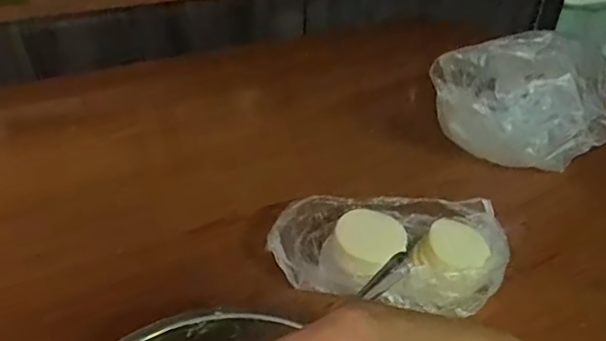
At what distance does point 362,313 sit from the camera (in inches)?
10.50

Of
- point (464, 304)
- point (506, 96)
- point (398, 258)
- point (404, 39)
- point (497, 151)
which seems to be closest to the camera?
point (398, 258)

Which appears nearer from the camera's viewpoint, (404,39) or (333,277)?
(333,277)

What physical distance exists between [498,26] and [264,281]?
1.28m

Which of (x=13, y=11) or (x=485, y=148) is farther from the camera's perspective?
(x=13, y=11)

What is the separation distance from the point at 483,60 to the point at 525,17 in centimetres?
103.1

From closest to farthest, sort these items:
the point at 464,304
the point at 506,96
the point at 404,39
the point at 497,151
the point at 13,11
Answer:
the point at 464,304 < the point at 497,151 < the point at 506,96 < the point at 13,11 < the point at 404,39

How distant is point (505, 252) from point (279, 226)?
196 mm

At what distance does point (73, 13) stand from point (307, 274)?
57.7 centimetres

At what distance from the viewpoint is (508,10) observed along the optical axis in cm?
149.5

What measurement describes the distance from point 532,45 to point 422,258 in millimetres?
295

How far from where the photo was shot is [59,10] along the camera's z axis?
2.720 feet

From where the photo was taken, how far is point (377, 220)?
1.562 ft

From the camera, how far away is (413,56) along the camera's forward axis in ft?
3.80

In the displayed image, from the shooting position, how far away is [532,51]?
0.61 metres

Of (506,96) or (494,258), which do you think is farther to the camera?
(506,96)

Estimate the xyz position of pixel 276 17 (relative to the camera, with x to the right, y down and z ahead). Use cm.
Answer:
(-4.4, -26.8, 103.8)

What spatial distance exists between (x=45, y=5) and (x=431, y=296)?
65.9cm

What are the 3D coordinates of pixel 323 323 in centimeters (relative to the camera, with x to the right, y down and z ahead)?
(1.0, 7.2, 26.4)

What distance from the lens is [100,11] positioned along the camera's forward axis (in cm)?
86.6

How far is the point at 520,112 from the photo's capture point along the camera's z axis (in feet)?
2.23

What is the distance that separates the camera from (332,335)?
0.26 m

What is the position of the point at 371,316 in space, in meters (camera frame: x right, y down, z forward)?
(0.033, 0.070, 0.267)
